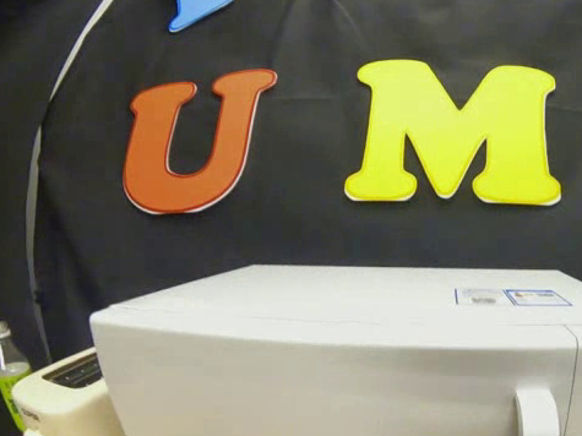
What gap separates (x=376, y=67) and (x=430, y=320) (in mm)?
574

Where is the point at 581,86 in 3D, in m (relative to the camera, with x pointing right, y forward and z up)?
(0.457, 0.516, 0.296)

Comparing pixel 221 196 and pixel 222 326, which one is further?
pixel 221 196

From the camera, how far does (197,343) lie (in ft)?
0.74

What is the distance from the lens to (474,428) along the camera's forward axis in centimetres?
16.3

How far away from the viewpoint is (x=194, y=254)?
678 mm

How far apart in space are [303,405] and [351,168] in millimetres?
476

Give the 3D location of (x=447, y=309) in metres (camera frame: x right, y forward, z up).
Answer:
(0.097, 0.223, -0.065)

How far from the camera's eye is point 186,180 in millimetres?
701

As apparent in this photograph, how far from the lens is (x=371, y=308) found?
0.24 meters

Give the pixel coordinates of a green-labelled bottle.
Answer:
(9, 368)

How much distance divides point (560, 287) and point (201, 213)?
0.57 m

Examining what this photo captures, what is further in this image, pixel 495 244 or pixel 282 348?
pixel 495 244

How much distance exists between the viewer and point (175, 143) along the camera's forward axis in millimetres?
726

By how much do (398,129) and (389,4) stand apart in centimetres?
32.2

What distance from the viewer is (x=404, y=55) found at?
630 millimetres

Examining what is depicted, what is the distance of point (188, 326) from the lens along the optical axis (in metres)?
0.23

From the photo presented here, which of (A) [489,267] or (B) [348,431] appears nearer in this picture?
(B) [348,431]

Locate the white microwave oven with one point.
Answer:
(332, 398)
